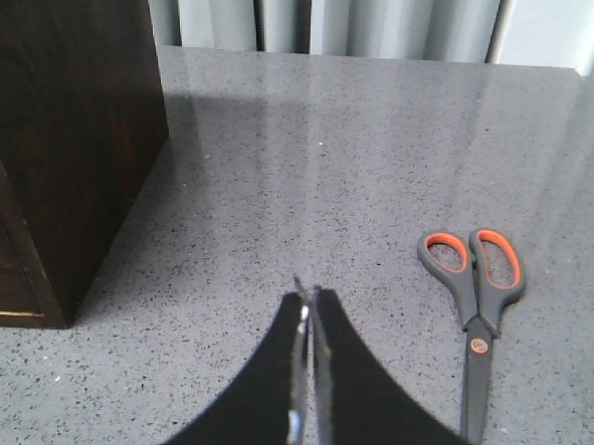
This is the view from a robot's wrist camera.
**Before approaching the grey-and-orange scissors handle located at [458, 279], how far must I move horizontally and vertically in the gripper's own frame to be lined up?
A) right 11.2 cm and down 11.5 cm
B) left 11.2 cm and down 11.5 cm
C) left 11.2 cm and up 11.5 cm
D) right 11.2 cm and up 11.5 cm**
A

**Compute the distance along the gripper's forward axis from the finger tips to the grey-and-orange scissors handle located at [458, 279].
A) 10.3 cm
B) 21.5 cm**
B

